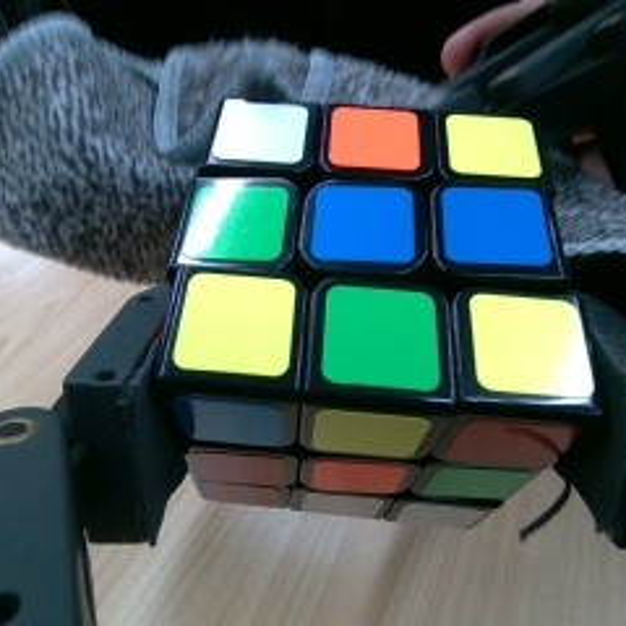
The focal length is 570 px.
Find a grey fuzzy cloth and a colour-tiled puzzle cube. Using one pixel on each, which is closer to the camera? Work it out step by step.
Grey fuzzy cloth: pixel (79, 134), depth ≈ 12.7 cm
Colour-tiled puzzle cube: pixel (379, 379), depth ≈ 7.6 cm
Depths: 7.6 < 12.7
Closer: colour-tiled puzzle cube
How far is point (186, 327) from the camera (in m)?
0.080
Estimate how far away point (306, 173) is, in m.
0.093
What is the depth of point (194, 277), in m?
0.084
